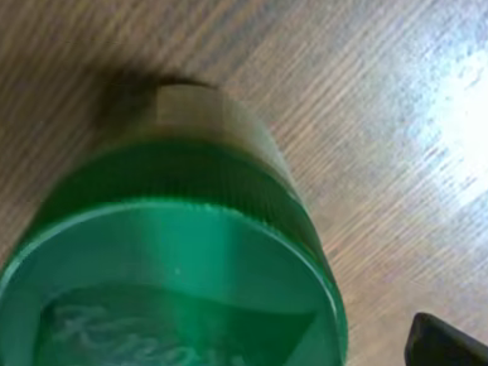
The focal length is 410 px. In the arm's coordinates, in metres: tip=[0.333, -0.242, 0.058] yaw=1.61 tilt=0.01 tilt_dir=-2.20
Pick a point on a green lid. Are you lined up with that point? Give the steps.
Green lid: at (167, 312)
Where the gripper would land: (197, 335)
Error right in the picture ≈ -0.004 m
Error up in the picture ≈ 0.022 m
Picture right, in the arm's axes = (cos(yaw), sin(yaw)) = (cos(1.61), sin(1.61)) = (-0.039, 0.999)
Picture up, in the arm's axes = (-sin(yaw), cos(yaw)) = (-0.999, -0.039)
Move = error right * picture right + error up * picture up = -0.004 * (-0.039, 0.999) + 0.022 * (-0.999, -0.039) = (-0.022, -0.005) m
Goal = tip + move = (0.333, -0.242) + (-0.022, -0.005) = (0.311, -0.247) m
Distance to move = sqrt((-0.022)^2 + (-0.005)^2) = 0.023 m
Lined up (within 0.02 m)? 0.023 >= 0.02, so no
